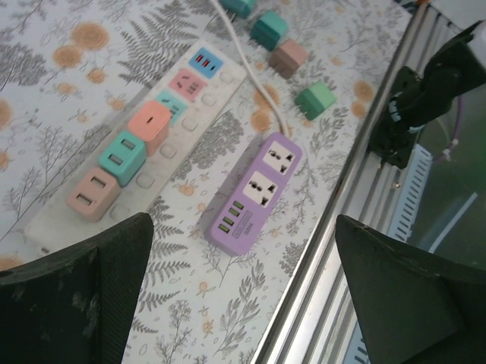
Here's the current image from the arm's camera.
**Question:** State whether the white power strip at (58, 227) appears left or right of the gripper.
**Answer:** left

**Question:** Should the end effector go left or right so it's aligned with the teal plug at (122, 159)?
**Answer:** left

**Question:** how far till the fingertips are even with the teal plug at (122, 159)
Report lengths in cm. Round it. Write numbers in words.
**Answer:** ten centimetres

